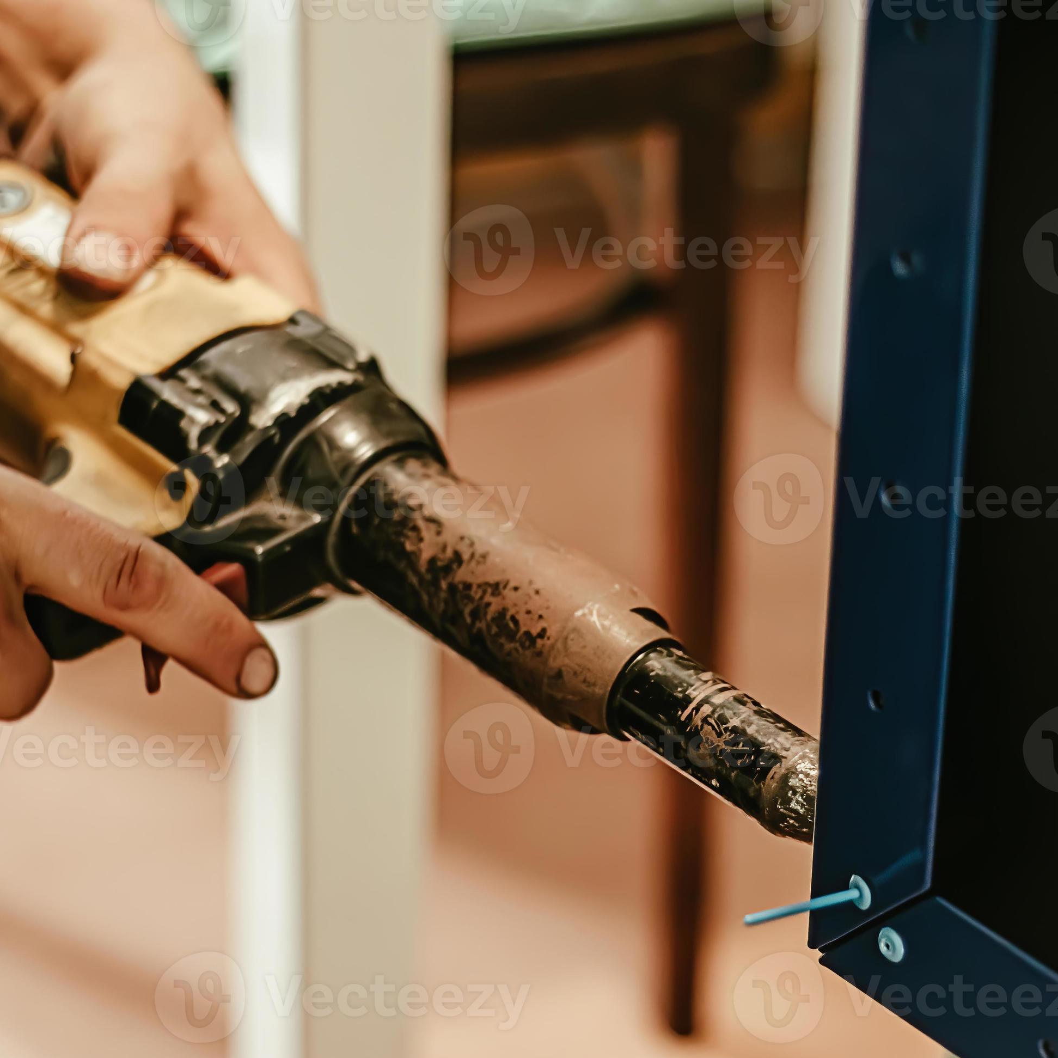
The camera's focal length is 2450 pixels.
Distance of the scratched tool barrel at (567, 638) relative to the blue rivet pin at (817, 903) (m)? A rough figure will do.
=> 0.09
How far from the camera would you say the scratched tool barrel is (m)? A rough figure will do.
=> 0.61
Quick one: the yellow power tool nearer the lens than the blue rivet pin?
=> No
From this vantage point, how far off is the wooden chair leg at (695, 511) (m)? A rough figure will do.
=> 1.17
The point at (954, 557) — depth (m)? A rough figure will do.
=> 0.54
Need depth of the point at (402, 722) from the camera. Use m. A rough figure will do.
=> 0.92
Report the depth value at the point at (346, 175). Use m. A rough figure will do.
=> 0.85
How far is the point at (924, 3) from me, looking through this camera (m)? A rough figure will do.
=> 0.53
